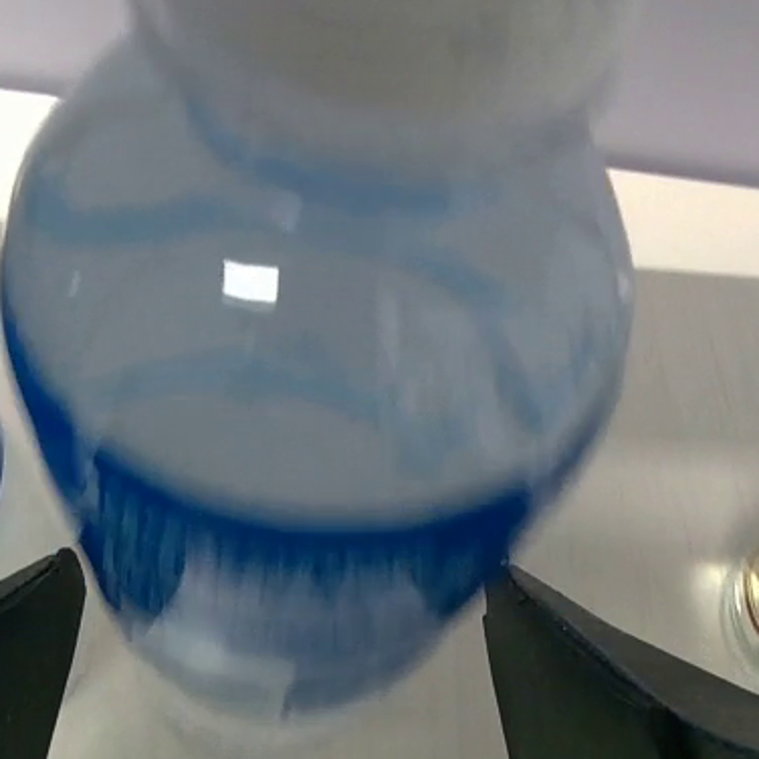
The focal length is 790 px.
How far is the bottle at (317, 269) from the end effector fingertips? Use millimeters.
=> 159 mm
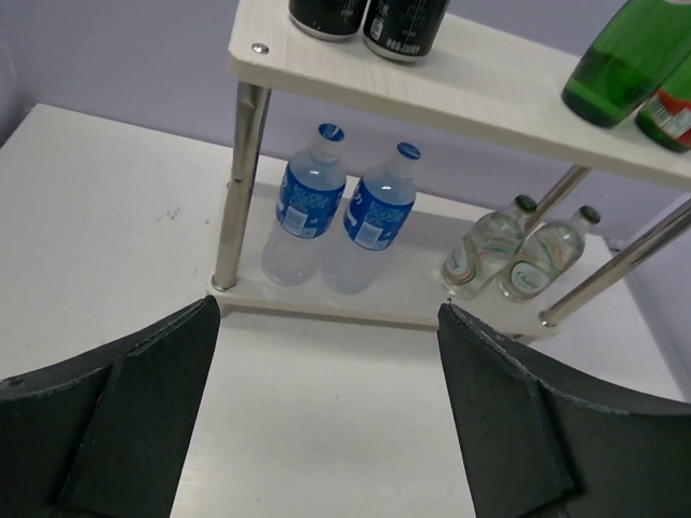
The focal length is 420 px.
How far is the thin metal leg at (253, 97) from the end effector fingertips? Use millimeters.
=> 217 mm
